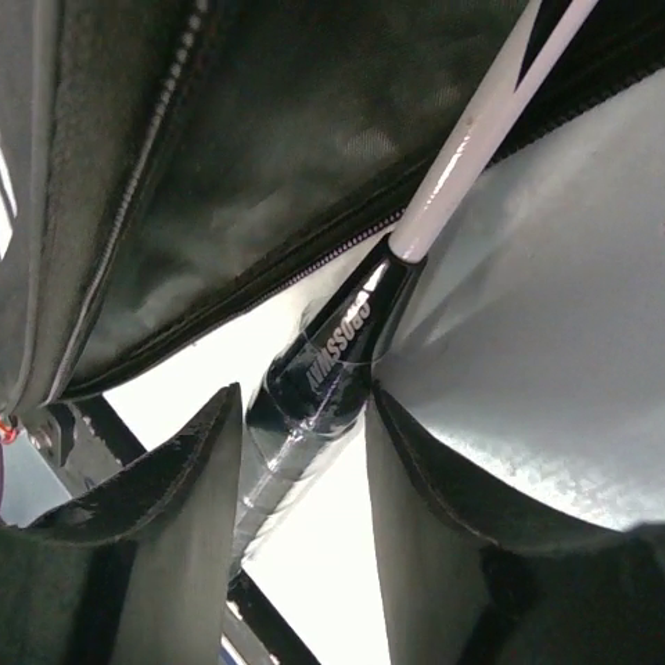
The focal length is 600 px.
Prompt: The long white tube seen at (499, 100), relative to the gripper: left side or right side?
Response: right

